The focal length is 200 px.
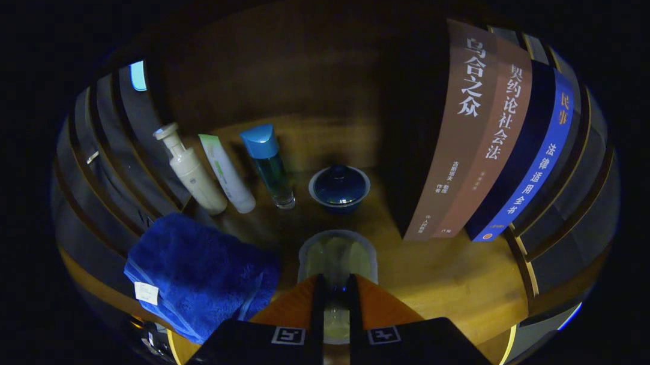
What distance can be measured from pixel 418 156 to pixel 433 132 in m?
0.044

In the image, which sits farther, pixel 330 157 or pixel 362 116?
pixel 330 157

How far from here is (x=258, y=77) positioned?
228 mm

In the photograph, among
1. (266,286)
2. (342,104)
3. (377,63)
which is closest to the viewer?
(266,286)

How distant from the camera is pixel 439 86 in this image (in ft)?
0.297

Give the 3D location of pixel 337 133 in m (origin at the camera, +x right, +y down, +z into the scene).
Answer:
(0.018, -0.086, 0.289)

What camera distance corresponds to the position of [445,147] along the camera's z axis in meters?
0.109

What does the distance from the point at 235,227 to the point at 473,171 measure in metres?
0.300

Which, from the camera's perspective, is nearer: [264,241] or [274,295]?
[274,295]

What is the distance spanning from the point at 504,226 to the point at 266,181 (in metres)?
0.308

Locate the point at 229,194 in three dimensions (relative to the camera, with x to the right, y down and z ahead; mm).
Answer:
(-140, 17, 265)

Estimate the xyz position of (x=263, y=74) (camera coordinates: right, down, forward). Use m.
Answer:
(-0.087, -0.174, 0.224)

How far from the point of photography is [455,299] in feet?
0.445

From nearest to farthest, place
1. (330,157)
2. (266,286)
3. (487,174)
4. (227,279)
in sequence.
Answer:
(487,174)
(227,279)
(266,286)
(330,157)

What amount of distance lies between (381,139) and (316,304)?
10.59 inches

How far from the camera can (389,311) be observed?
7.5 centimetres

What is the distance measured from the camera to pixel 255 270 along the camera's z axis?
0.160 metres

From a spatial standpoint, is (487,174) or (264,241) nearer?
(487,174)

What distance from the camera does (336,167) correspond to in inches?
9.24

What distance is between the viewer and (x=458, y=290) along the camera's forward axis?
0.470 feet

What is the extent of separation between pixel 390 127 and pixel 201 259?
309mm

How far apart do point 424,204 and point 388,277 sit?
0.327ft

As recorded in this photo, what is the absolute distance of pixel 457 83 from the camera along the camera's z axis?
0.075 meters
